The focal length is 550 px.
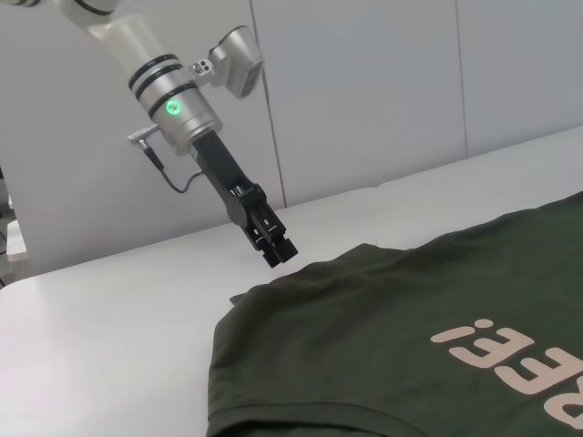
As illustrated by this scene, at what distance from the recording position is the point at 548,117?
3.686 ft

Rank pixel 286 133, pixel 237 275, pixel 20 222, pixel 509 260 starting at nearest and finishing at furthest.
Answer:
pixel 509 260 < pixel 237 275 < pixel 20 222 < pixel 286 133

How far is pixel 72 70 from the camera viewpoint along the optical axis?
0.777 metres

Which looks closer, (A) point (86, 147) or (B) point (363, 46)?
(A) point (86, 147)

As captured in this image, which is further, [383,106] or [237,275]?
[383,106]

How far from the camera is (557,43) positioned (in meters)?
1.098

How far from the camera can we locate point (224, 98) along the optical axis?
86.7 centimetres

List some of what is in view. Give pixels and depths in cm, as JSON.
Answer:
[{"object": "pale wall", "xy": [364, 82], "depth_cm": 95.5}]

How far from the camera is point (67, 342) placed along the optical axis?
53.1cm

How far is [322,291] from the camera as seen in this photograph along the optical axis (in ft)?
1.695

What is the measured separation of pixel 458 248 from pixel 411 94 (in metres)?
0.494

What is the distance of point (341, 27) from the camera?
0.921 meters

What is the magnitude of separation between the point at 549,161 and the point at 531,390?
66.5cm

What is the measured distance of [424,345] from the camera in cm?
40.9

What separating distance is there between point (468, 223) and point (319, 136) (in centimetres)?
34.4

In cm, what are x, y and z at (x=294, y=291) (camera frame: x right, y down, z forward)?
(-0.2, 6.6, 51.1)

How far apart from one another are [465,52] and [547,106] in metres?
0.226

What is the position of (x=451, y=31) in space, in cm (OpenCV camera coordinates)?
(27.8, -34.2, 100.3)
